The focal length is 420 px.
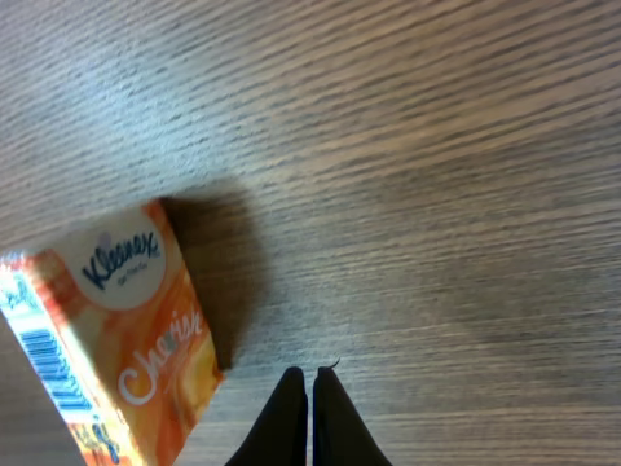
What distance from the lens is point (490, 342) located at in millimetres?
129

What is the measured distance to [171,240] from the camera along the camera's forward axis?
0.475 feet

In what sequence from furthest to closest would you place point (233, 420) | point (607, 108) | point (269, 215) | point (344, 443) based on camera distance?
point (233, 420) > point (269, 215) > point (607, 108) > point (344, 443)

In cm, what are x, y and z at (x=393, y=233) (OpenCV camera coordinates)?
(2.5, 0.0, 12.6)

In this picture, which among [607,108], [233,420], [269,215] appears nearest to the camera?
[607,108]

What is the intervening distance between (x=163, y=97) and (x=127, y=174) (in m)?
0.03

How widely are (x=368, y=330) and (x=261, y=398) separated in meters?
0.05

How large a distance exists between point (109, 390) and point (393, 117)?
10.6 centimetres

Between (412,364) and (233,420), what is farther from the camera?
(233,420)

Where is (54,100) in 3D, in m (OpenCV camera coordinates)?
(-0.089, -0.046, 0.144)

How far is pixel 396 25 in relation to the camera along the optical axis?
108 millimetres

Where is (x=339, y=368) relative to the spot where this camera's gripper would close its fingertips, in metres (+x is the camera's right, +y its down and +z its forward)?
(0.011, 0.013, 0.053)

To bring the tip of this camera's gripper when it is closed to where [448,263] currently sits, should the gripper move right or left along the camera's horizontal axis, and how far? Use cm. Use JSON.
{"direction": "right", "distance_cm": 4.1}

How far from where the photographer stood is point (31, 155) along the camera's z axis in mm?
155

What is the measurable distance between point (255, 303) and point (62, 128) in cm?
9.2

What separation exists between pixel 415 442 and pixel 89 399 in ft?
0.35

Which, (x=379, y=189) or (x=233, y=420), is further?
(x=233, y=420)

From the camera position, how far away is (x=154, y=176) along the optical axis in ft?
0.47

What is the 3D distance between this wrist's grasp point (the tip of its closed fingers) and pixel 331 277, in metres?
0.05

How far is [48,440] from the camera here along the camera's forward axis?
0.21 metres

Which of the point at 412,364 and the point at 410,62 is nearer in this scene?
the point at 410,62

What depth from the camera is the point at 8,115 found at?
0.498 ft

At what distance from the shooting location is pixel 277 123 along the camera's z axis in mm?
125

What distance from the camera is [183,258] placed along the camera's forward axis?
151 millimetres

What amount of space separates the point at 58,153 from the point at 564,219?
0.544 ft

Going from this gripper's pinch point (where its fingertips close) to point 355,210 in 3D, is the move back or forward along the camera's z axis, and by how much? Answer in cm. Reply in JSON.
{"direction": "forward", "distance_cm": 3.2}

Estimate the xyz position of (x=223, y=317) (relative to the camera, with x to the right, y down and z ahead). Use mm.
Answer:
(-32, 31, 155)
